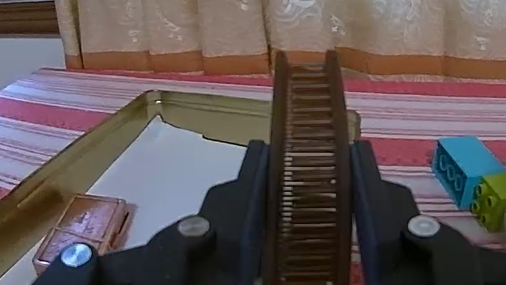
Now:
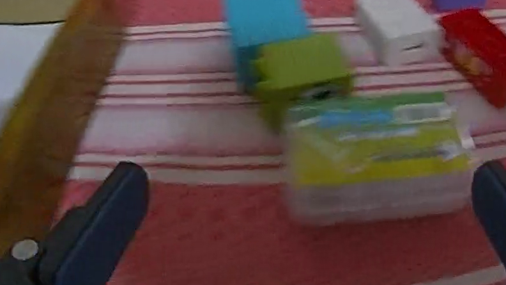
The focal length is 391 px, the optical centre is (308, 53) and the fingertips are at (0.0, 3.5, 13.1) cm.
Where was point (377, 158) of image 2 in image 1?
out of view
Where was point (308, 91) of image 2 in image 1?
out of view
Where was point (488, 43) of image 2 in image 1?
out of view
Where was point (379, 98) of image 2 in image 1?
out of view
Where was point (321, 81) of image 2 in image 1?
out of view
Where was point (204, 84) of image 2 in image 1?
[431, 204]
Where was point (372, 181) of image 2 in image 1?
out of view
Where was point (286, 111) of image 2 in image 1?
out of view
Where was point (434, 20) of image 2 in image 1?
out of view
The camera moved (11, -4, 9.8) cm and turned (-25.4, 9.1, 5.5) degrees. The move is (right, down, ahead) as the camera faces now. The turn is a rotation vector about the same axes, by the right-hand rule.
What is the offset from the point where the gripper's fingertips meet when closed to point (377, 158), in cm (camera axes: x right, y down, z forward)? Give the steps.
Same point in image 1: out of view, so can't triangulate
Depth by eye ≈ 14.6 cm
Right of the camera = (x - centre x) × depth / focal length = (377 - 308) × 14.6 / 391 = 2.6 cm
Down from the camera = (y - centre y) × depth / focal length = (158 - 53) × 14.6 / 391 = 3.9 cm
Offset = (right, down, depth) - fingertips = (2.6, 3.9, 14.6) - (0.0, 3.5, 13.1) = (2.6, 0.4, 1.5) cm
Would the fingertips close on that exact spot? maybe
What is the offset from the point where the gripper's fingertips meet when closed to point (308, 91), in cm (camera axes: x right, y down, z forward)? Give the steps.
Same point in image 1: out of view, so can't triangulate
Depth by eye ≈ 17.3 cm
Right of the camera = (x - centre x) × depth / focal length = (308 - 308) × 17.3 / 391 = 0.0 cm
Down from the camera = (y - centre y) × depth / focal length = (91 - 53) × 17.3 / 391 = 1.7 cm
Offset = (right, down, depth) - fingertips = (0.0, 1.7, 17.3) - (0.0, 3.5, 13.1) = (0.0, -1.8, 4.2) cm
Would the fingertips close on that exact spot? no
